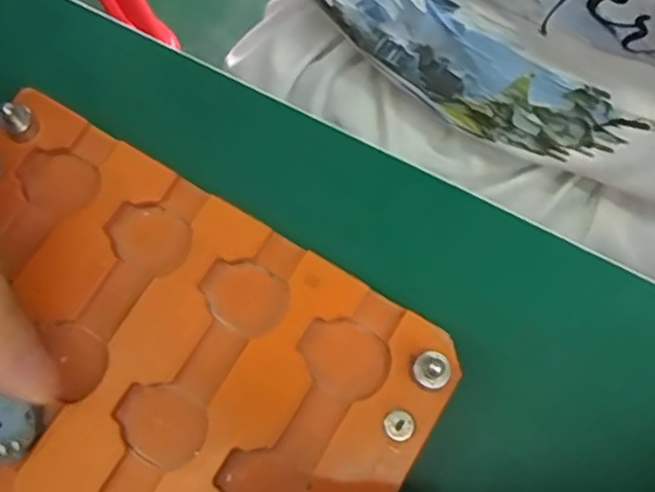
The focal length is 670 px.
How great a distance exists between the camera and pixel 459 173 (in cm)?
35.9

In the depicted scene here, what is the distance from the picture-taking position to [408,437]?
218mm

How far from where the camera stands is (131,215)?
9.63 inches

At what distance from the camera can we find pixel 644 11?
0.244 meters

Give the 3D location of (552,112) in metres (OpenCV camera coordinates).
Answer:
(0.100, -0.059, 0.301)

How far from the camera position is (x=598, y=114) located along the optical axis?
29.2 cm

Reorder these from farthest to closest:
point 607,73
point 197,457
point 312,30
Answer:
point 312,30, point 607,73, point 197,457

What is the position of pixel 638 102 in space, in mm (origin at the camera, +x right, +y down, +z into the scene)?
(129, -59, 280)

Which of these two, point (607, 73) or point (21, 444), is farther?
point (607, 73)

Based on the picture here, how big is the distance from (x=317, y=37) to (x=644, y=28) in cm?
18.4

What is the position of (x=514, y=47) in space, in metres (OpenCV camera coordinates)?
(0.081, -0.086, 0.293)

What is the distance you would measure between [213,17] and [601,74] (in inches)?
37.28

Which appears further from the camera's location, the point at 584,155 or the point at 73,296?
the point at 584,155

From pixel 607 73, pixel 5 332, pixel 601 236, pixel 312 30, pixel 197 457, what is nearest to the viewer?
pixel 5 332

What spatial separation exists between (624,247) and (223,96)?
220mm

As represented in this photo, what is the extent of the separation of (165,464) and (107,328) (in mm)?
51

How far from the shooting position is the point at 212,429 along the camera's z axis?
0.719 ft

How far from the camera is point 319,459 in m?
0.217

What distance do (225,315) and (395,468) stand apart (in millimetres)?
76

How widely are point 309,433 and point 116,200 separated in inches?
4.23

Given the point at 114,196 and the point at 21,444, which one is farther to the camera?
the point at 114,196

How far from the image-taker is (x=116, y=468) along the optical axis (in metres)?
0.218

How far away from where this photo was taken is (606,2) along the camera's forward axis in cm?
25.0
